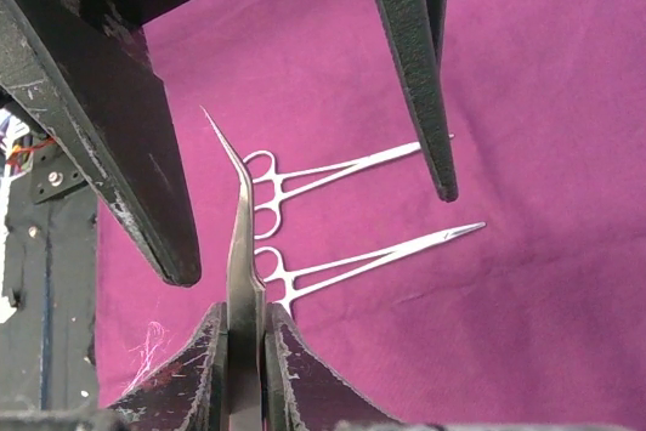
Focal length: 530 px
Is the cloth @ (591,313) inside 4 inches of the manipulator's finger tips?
No
